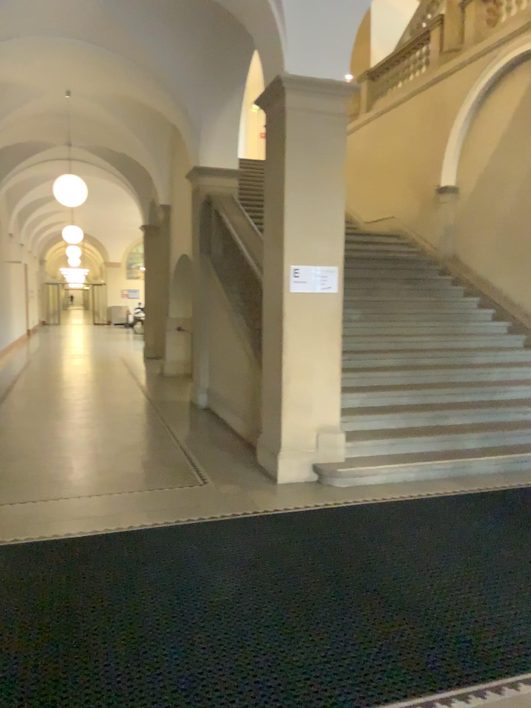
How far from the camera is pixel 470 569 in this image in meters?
3.37

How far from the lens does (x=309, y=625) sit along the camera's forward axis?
9.12 feet

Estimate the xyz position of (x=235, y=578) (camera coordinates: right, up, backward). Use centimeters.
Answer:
(-16, -128, -322)

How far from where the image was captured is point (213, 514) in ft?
13.6

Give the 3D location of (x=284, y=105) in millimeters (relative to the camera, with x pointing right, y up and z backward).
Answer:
(164, 1927, -4664)

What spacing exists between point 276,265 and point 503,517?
2.59m

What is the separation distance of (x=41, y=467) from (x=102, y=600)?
215cm

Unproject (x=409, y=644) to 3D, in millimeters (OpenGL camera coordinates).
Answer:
(657, -1351, -2645)

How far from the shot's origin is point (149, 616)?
9.28 ft

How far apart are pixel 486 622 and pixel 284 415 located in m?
2.35

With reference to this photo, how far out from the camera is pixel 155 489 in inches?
180

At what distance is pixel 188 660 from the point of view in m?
2.50

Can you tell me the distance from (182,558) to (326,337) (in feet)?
7.29

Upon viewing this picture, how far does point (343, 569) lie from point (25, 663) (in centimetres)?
170

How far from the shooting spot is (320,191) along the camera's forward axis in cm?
479

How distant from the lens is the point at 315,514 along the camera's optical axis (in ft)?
13.7

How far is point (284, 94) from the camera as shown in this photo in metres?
4.64
